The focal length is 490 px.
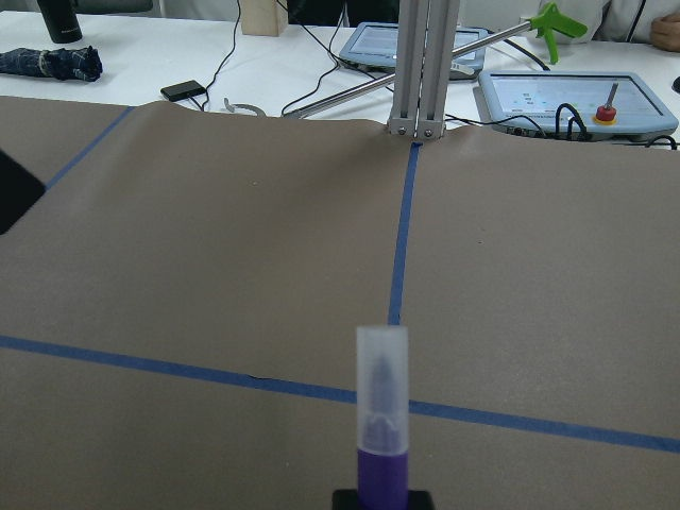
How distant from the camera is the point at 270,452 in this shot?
12.66 inches

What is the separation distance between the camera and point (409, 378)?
0.362m

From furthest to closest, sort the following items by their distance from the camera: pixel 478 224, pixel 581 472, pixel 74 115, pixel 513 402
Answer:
pixel 74 115, pixel 478 224, pixel 513 402, pixel 581 472

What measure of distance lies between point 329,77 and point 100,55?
1.748 feet

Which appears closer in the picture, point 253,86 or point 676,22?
point 253,86

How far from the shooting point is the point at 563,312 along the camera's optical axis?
1.335ft

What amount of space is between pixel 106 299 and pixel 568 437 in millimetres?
376

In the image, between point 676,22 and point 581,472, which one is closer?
point 581,472

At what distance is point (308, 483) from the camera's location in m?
0.306

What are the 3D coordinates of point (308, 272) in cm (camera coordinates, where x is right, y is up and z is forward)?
(-2.9, -1.8, 44.5)

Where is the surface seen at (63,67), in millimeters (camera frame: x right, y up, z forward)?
(-555, 373, 980)

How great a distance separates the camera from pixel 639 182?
0.545 metres

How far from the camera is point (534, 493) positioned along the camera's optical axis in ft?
0.987

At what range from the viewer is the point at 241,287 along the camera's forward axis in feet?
1.413

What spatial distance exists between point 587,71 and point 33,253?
3.174 feet

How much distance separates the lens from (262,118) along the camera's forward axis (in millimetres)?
660

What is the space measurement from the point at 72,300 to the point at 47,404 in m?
0.102

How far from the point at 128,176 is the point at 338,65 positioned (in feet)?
2.066

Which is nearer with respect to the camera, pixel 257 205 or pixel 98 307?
pixel 98 307

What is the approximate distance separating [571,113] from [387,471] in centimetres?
81.9

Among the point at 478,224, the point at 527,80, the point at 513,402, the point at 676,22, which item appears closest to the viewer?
the point at 513,402

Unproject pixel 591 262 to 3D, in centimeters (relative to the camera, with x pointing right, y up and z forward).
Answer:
(23.1, -0.9, 45.0)

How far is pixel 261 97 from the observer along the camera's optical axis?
3.085ft
